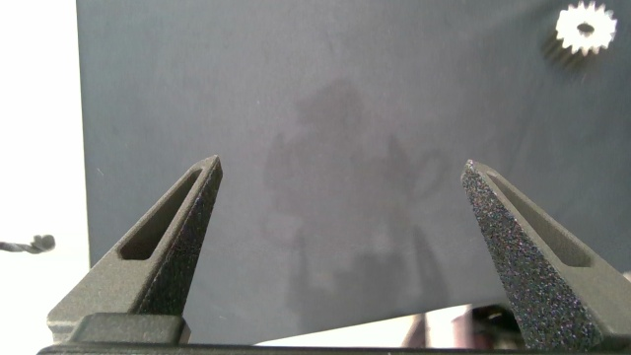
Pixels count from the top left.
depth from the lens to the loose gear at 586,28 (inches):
10.2
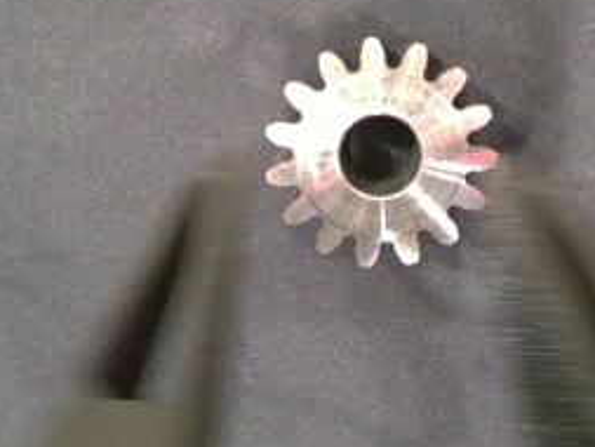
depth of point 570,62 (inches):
6.1
